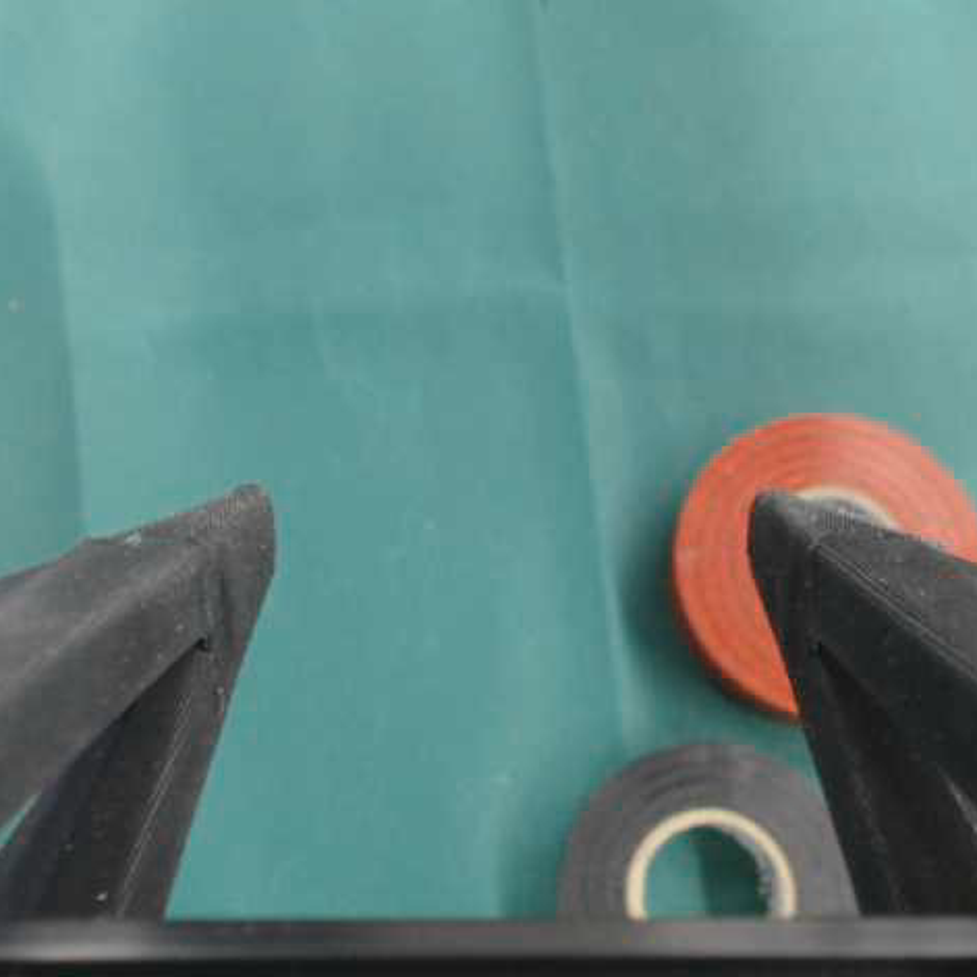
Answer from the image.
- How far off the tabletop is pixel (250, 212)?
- Relative to the tabletop, the height of pixel (250, 212) is 0 mm.
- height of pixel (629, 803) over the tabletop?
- Pixel (629, 803) is 19 mm above the tabletop.
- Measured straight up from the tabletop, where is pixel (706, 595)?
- Relative to the tabletop, the height of pixel (706, 595) is 18 mm.
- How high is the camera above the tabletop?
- The lens's height over the tabletop is 322 mm.
